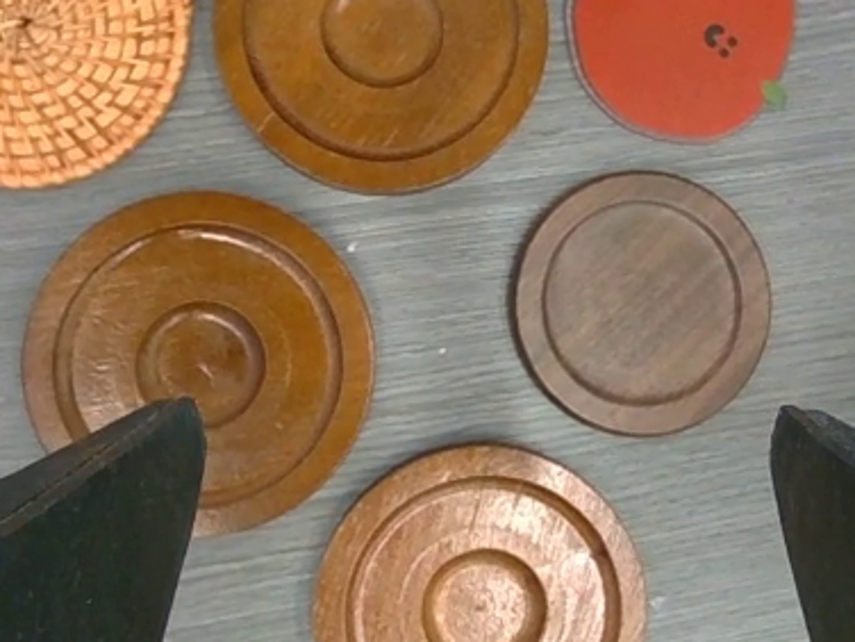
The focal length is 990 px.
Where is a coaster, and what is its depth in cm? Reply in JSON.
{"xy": [478, 583], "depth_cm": 32.2}
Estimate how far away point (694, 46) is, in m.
0.34
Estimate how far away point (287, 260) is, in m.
0.32
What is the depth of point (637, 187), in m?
0.33
